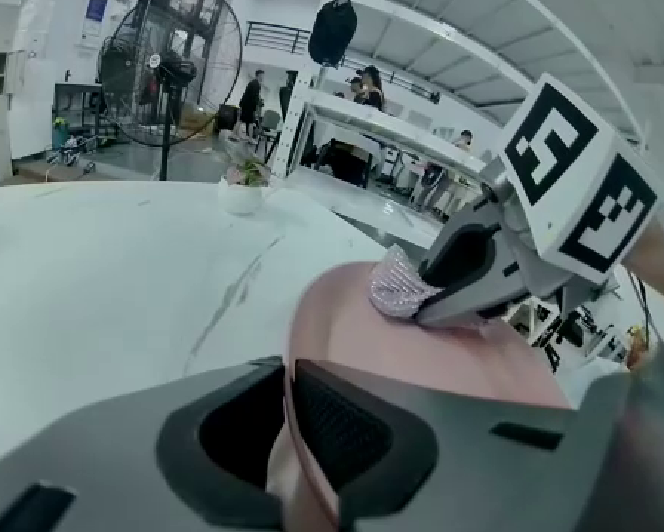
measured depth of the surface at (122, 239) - 15 centimetres
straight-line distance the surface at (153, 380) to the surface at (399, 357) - 17 centimetres
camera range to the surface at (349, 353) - 16 centimetres
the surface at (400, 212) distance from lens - 121 centimetres
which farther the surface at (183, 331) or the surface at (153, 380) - the surface at (183, 331)
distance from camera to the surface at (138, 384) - 8 centimetres
